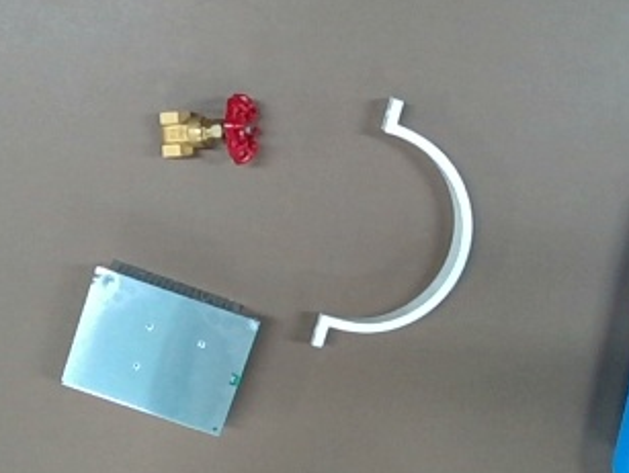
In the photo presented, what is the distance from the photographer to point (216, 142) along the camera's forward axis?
0.596 meters

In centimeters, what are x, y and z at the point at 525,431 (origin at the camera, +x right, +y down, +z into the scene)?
(17.0, 15.8, 66.6)

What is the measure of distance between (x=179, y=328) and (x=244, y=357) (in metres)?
0.054

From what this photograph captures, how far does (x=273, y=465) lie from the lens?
25.87 inches

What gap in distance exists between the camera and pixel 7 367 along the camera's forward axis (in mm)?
630

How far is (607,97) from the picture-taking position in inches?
24.66

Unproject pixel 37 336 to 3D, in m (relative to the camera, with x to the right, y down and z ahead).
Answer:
(-0.225, 0.082, 0.628)

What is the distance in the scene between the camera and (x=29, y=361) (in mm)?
631

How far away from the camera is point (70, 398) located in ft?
2.092

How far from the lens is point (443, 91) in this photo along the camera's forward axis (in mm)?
617

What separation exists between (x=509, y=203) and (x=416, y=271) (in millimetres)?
88

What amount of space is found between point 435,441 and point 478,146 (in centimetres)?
24.1

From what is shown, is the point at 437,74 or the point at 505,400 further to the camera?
the point at 505,400

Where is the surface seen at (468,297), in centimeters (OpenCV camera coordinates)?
(12.0, 4.8, 64.5)

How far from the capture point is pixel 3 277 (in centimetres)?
61.8

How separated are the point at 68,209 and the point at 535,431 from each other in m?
0.417

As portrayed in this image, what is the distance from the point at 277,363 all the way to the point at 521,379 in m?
0.196

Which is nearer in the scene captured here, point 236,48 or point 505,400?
point 236,48

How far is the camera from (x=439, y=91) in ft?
2.025

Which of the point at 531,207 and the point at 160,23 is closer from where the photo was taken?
the point at 160,23

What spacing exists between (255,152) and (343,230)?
92mm
